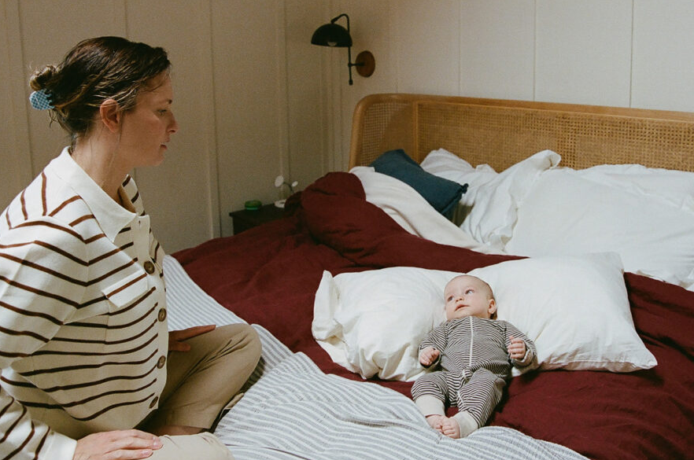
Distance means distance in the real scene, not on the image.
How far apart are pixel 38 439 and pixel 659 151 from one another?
6.27 ft

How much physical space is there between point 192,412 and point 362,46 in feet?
7.60

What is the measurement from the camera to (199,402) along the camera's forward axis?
1388 millimetres

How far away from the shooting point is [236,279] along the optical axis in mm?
2160

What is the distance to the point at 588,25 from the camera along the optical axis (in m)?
2.36

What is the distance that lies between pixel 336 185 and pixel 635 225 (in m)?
1.02

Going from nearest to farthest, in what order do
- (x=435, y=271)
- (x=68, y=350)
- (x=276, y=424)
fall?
(x=68, y=350) < (x=276, y=424) < (x=435, y=271)

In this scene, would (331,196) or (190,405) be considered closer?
(190,405)

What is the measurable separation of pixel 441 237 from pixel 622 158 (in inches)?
25.1

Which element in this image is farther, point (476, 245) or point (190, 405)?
point (476, 245)

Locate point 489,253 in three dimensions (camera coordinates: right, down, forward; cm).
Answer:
(46, 8, 224)

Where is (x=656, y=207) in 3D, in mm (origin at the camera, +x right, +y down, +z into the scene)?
(884, -63, 1993)

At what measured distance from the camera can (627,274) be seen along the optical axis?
1802 millimetres

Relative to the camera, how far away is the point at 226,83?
10.4ft

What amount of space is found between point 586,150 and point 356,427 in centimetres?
145

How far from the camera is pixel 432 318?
1.70m

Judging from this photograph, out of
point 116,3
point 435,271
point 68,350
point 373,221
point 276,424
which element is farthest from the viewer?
point 116,3

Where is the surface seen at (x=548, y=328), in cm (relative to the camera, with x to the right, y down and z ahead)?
(46, 22, 158)

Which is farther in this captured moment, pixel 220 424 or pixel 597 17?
pixel 597 17

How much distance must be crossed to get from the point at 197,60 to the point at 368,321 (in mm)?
1836

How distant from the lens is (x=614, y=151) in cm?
228

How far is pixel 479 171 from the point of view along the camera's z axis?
2636 mm

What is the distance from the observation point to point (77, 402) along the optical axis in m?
1.13
